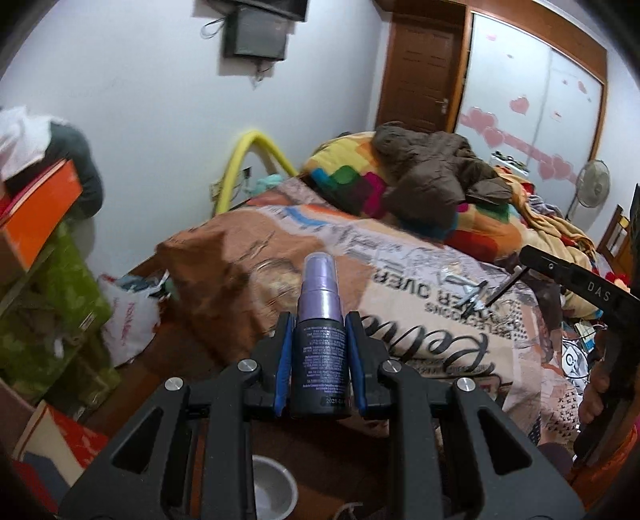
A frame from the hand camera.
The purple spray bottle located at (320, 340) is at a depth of 9.9 cm.
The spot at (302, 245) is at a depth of 49.1 cm.
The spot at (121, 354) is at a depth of 61.3 cm.
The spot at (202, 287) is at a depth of 46.7 cm.
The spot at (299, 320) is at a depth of 11.2 cm.
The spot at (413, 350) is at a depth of 36.5 cm.
